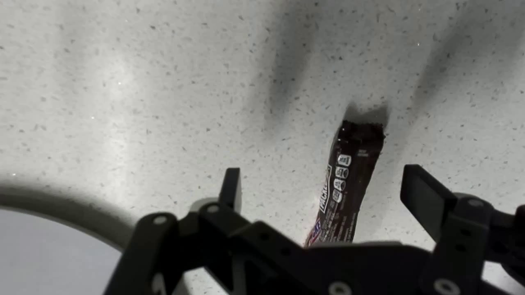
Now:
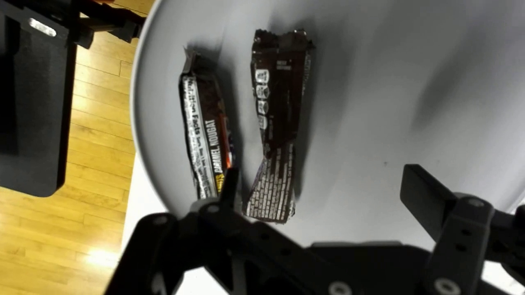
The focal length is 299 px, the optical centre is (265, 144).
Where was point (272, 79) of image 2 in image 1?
moved
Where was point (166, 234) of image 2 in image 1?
on the gripper
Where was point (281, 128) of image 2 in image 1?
moved
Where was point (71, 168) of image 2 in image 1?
out of view
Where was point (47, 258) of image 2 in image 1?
out of view
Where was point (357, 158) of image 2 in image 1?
out of view
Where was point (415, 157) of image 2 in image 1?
out of view
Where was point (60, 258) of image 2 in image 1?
out of view
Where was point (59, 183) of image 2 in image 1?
out of view
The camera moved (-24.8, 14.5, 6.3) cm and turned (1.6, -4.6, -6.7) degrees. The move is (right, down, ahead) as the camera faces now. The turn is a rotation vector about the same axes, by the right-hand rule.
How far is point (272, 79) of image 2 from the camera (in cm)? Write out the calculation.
Same point in image 1: it moved, so can't triangulate
Depth by eye ≈ 16.2 cm
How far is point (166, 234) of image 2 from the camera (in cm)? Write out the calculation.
Same point in image 1: it moves with the camera, so can't triangulate
Depth by eye ≈ 9.8 cm
